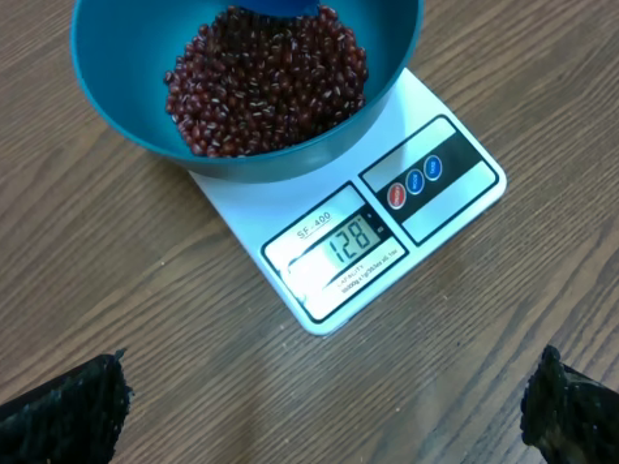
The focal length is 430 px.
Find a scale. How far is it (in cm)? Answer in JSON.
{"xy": [336, 228], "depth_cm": 24.8}
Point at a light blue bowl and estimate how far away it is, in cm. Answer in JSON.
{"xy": [133, 29], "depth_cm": 23.4}
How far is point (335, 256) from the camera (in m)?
0.245
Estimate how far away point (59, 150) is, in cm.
29.9
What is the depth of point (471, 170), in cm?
25.7
